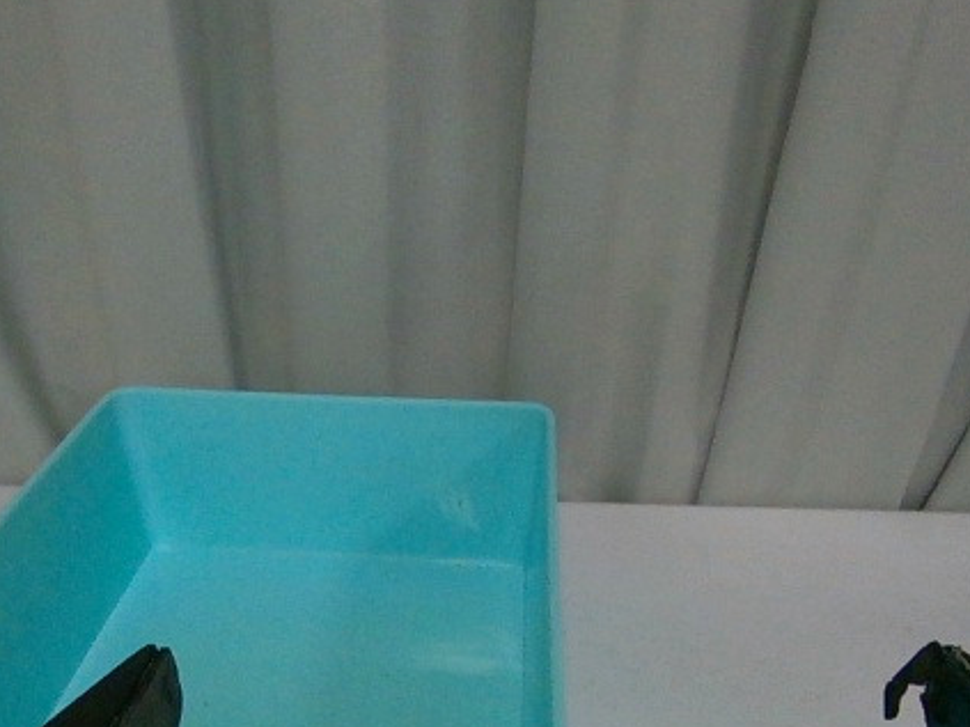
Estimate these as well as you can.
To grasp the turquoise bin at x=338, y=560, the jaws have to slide left.
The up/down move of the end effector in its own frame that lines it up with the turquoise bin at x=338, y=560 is 24.7 cm down.
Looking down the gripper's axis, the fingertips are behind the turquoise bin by 35.4 cm.
